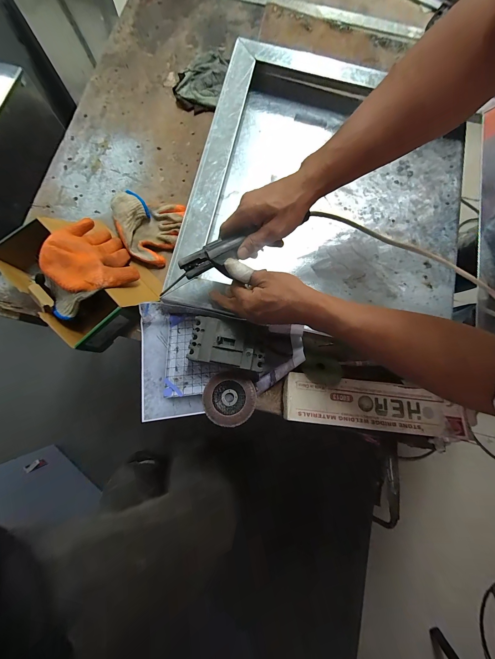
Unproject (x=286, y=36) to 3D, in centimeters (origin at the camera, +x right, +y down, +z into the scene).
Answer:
(9.3, -70.7, 59.6)

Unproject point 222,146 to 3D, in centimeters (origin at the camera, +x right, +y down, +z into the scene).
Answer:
(-4.9, -36.0, 48.6)

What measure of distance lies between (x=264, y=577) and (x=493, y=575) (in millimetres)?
1056

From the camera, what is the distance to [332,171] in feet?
0.996

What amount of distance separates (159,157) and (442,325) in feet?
2.082

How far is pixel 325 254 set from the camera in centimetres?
51.5

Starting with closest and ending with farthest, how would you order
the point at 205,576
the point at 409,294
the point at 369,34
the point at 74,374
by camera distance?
the point at 205,576 < the point at 409,294 < the point at 369,34 < the point at 74,374

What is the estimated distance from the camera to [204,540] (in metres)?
0.455

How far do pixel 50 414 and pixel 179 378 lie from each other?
38.73 inches

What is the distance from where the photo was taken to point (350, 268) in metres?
0.518

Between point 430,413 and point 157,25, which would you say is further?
point 157,25

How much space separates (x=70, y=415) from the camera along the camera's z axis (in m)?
1.092

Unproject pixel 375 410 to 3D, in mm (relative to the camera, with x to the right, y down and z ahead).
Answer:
(221, 139, 427)

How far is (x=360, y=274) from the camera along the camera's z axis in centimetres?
51.7

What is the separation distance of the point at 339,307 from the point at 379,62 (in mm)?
742

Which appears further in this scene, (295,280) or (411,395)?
(411,395)

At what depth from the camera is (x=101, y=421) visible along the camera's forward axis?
1127 millimetres

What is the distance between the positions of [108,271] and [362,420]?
501 millimetres

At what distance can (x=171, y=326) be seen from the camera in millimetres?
463

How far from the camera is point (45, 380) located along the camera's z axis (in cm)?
111.3

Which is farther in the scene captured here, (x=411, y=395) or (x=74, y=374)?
(x=74, y=374)

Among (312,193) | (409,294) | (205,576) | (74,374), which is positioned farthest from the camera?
(74,374)

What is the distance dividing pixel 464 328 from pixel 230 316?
0.319 m
